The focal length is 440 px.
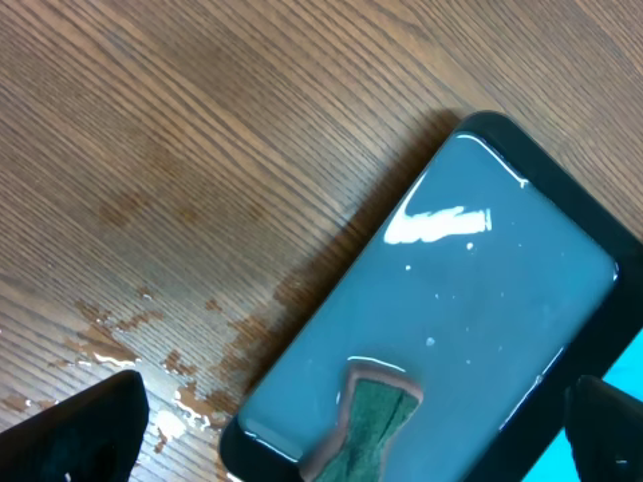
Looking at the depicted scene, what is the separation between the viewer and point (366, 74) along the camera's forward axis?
10.96 inches

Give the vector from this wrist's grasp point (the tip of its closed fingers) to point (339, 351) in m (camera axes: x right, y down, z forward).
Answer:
(0.005, 0.041, 0.201)

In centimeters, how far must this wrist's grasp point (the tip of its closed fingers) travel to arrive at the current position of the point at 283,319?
20.3

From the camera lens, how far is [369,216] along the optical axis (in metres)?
0.290

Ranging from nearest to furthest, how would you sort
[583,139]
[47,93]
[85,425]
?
[85,425] < [47,93] < [583,139]

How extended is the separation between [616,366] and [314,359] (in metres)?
0.235

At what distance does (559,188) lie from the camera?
27.2 centimetres

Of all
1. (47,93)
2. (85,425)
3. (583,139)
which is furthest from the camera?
(583,139)

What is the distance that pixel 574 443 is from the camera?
89 mm

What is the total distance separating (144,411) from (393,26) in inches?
10.40

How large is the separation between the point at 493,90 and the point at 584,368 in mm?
205

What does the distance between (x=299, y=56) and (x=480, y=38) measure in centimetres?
12.1

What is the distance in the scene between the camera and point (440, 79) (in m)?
0.282

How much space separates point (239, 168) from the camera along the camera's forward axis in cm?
28.0

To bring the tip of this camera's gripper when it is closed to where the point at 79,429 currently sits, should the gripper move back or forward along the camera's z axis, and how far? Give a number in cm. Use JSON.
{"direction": "back", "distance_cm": 1.8}

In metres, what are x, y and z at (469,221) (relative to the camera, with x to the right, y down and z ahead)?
(0.102, -0.013, 0.291)

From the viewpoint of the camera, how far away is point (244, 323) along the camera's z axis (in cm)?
29.3

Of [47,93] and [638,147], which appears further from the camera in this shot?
[638,147]

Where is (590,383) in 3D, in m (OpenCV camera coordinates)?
(0.055, 0.029, 0.084)

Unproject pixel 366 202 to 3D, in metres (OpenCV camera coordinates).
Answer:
(0.030, -0.025, 0.289)

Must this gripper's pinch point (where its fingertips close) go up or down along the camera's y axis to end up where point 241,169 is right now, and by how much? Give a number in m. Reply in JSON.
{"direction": "up", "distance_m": 0.079}

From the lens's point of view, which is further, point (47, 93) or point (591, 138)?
point (591, 138)

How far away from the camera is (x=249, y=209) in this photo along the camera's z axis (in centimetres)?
28.4

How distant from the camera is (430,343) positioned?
301 mm

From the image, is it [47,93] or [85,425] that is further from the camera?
[47,93]

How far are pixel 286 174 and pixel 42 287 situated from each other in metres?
0.165

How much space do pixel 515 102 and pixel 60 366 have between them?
0.345m
